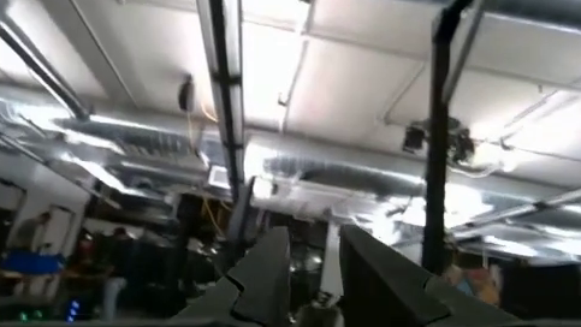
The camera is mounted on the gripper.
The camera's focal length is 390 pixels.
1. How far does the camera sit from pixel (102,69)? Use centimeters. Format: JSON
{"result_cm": 402.4}
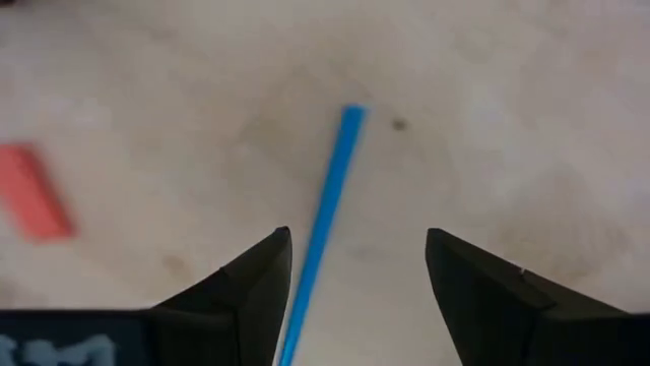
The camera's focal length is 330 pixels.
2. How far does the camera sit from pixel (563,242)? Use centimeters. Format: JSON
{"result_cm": 15.3}
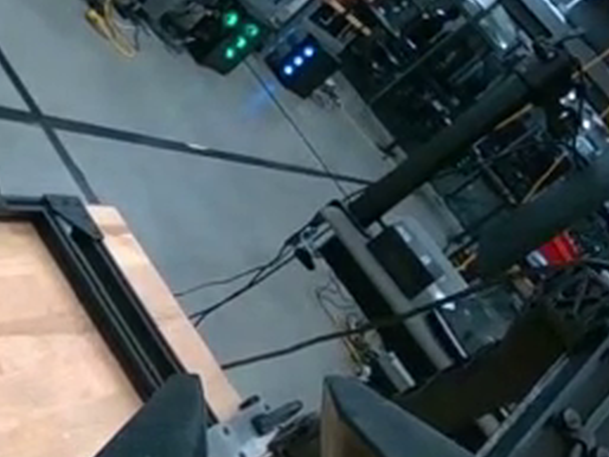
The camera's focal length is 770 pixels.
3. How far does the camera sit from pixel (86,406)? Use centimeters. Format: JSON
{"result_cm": 65.8}
